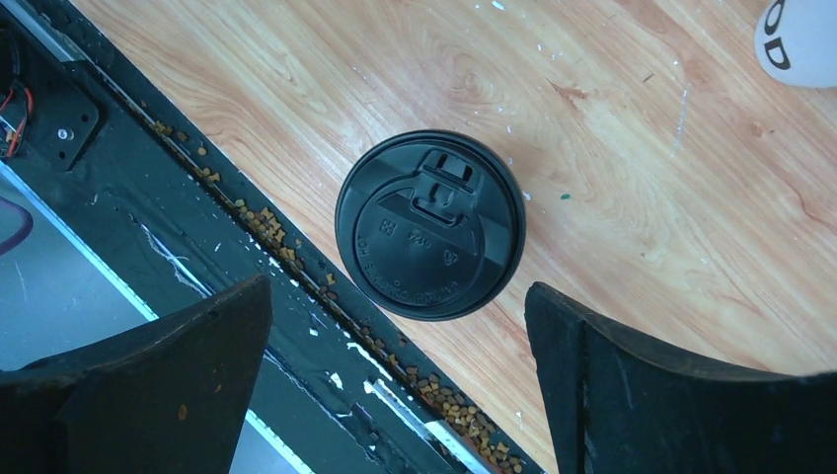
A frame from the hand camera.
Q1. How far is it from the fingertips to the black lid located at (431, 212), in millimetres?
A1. 48 mm.

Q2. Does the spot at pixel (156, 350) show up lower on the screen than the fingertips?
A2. Yes.

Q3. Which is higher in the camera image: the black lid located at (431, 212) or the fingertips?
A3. The black lid located at (431, 212).

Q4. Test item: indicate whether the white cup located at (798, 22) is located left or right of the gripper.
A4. Right.

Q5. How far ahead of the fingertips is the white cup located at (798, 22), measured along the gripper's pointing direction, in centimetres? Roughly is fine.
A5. 14 cm.

